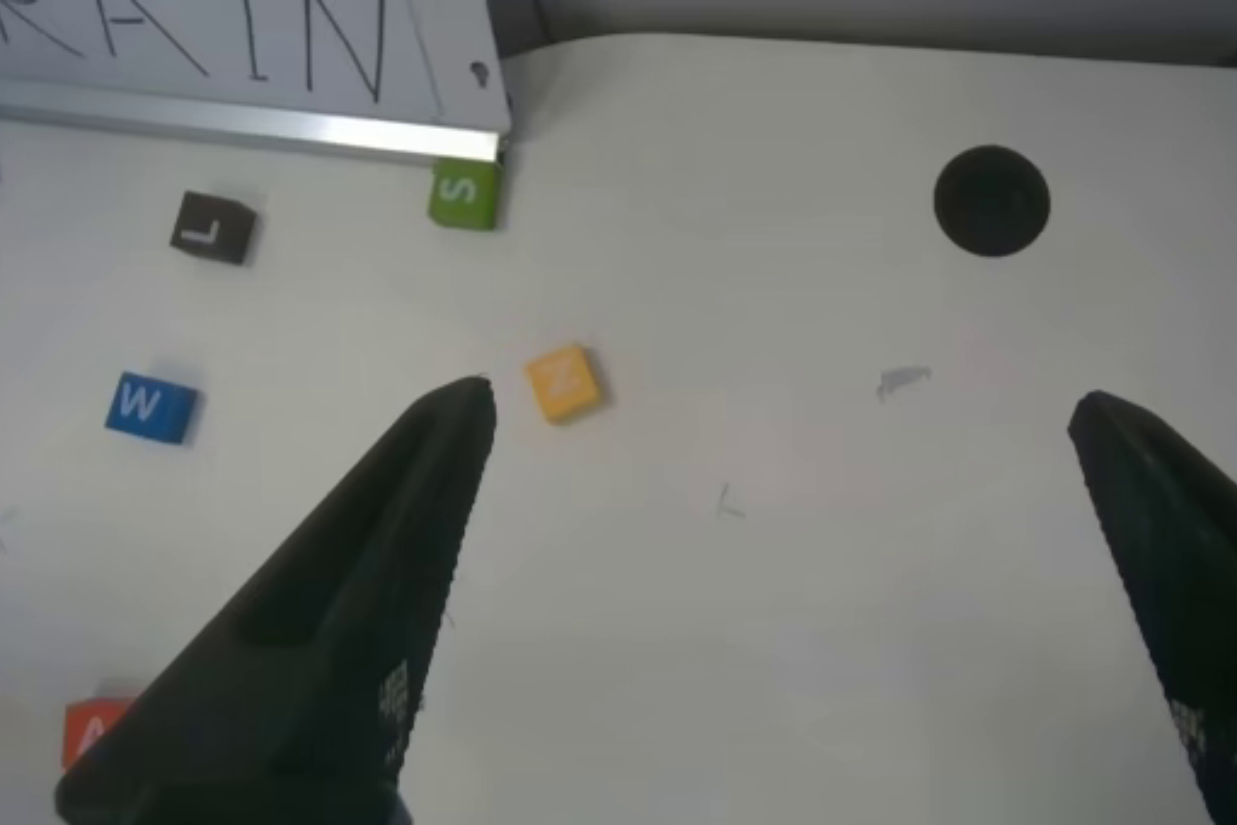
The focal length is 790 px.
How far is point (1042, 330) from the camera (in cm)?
39.4
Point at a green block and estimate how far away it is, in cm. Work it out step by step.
Pixel: (465, 189)
Endpoints: (461, 228), (467, 161)
Size in the image = sqrt((467 - 461)^2 + (228 - 161)^2) = 67 px
Real size ≈ 3.4 cm
Distance = focal length * real size / size in the image = 790 * 3.4 / 67 = 40.1 cm
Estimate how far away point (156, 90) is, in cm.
39.5
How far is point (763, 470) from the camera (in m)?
0.39
